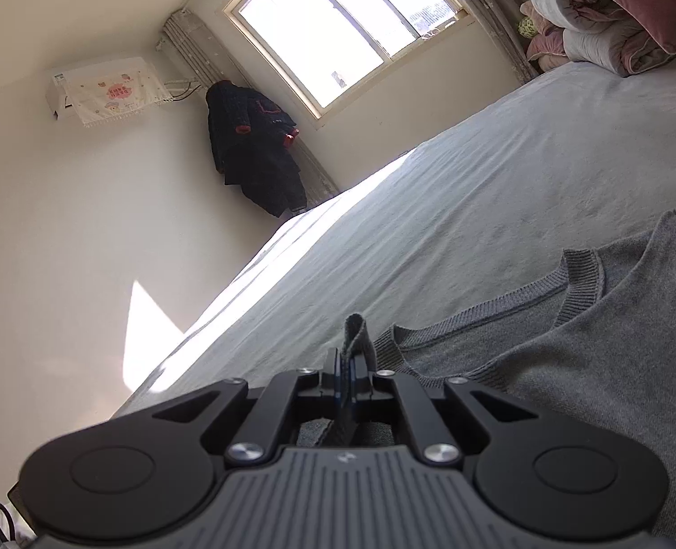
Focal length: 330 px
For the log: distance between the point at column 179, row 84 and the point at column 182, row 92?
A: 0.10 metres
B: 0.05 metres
A
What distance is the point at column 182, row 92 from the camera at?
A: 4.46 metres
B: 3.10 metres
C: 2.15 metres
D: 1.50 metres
C
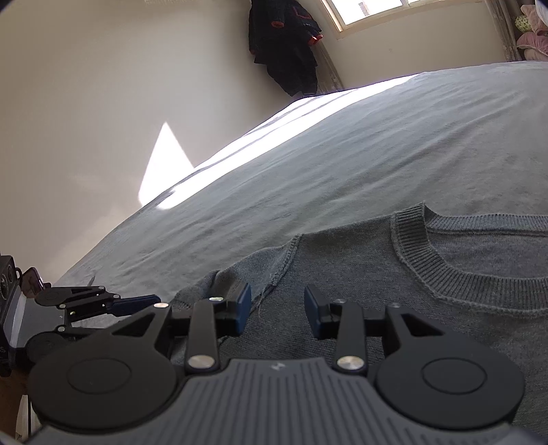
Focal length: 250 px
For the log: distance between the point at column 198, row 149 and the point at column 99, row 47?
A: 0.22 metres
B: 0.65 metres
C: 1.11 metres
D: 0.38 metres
C
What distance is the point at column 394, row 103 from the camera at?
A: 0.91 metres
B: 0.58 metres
B
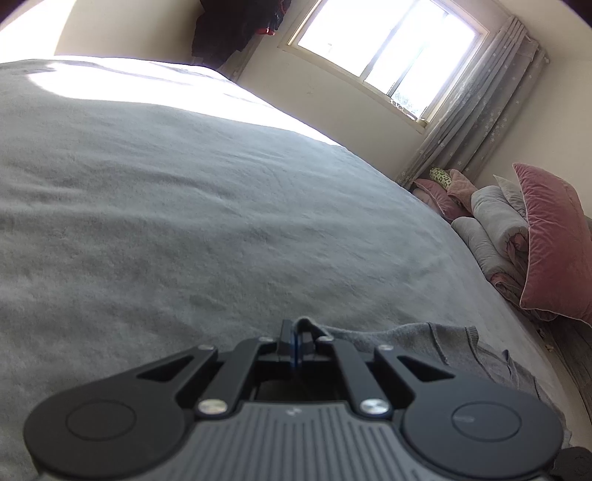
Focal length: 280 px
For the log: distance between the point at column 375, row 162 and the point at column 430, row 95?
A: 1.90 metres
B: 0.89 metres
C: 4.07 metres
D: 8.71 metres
B
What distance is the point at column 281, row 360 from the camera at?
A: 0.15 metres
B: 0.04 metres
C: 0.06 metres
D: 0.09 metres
D
